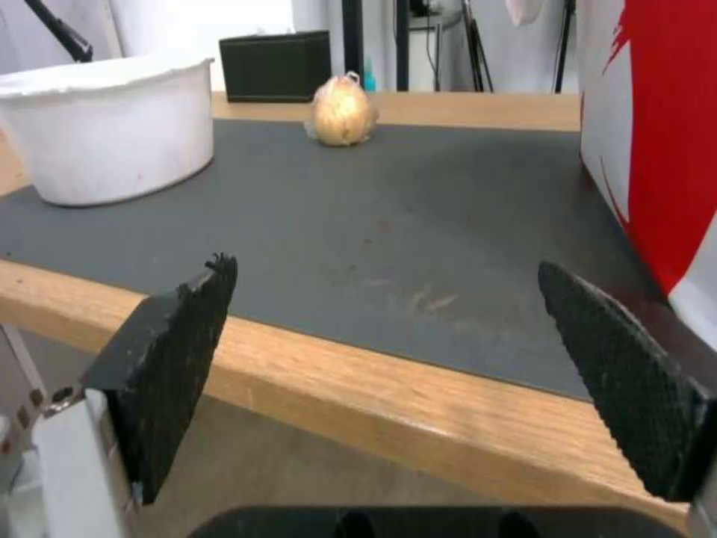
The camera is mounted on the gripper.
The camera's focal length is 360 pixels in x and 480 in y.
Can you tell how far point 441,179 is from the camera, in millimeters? approx. 381 millimeters
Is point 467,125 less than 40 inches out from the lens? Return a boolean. true
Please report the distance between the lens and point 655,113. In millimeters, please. approx. 175 millimeters
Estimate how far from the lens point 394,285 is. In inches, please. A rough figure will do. approx. 10 inches
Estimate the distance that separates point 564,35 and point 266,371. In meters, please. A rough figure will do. approx. 2.70 meters
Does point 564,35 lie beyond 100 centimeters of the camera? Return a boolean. true
